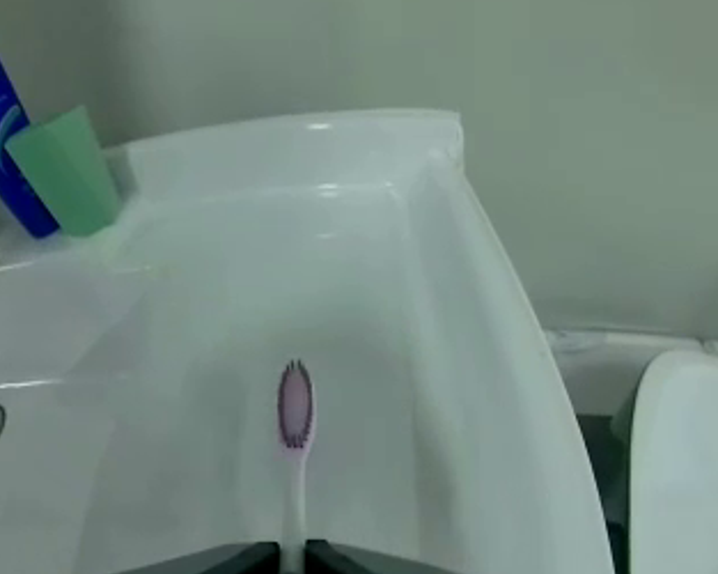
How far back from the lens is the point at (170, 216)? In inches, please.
11.1 inches
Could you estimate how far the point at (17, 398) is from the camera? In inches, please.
10.0 inches
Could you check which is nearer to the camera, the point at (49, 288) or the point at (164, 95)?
The point at (49, 288)
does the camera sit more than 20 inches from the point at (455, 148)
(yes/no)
No
